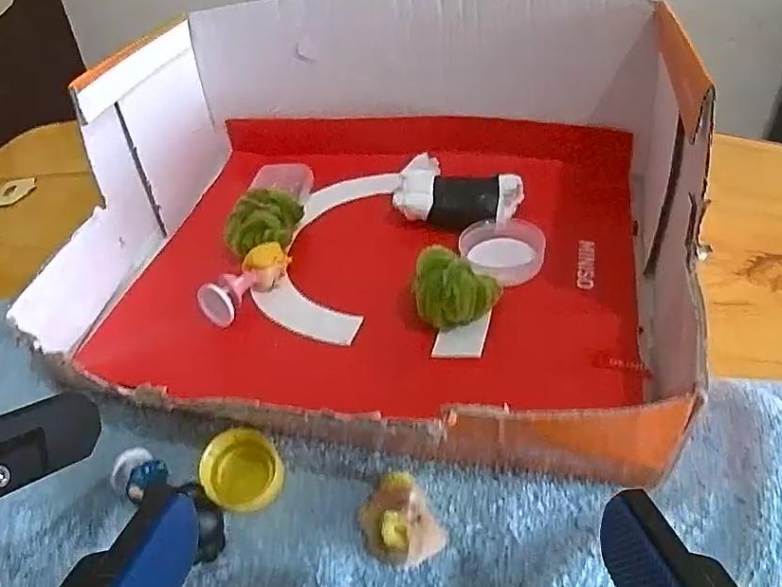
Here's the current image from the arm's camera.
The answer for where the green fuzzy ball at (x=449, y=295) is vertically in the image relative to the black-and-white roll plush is down.
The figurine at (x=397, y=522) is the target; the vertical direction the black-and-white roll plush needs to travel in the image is down.
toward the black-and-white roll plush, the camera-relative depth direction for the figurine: farther
